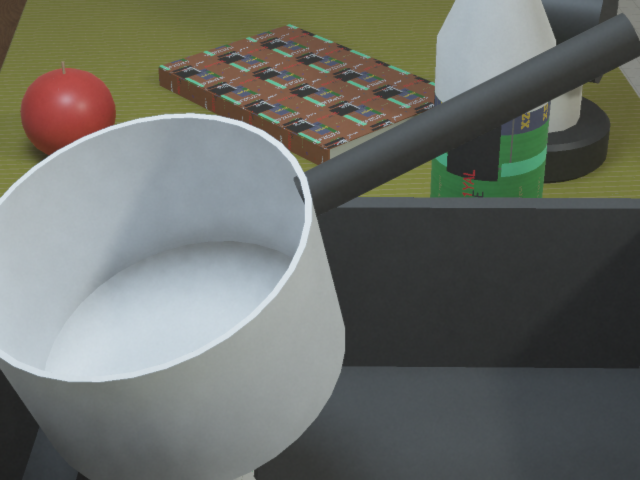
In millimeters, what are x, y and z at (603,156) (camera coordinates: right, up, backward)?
(236, 69, -1080)

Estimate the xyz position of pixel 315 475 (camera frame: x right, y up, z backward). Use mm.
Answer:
(-3, -135, -746)

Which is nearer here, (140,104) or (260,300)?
(260,300)

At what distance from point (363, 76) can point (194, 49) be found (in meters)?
0.206

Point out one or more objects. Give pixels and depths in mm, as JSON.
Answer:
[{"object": "pot", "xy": [197, 260], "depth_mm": 721}]

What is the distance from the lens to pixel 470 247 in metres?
0.792

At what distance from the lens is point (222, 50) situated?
126.3 centimetres

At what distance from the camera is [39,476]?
74.7 cm

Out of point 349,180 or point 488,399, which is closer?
point 349,180

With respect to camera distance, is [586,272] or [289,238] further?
[586,272]

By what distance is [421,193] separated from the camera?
1.048 m

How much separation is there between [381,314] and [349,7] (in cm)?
67.6

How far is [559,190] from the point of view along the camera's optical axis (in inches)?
41.39

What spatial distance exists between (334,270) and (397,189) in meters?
0.265

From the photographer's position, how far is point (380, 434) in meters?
0.778

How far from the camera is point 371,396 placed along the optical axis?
810 millimetres

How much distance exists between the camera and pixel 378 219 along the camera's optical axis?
0.783 m

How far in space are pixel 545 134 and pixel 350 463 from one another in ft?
0.837
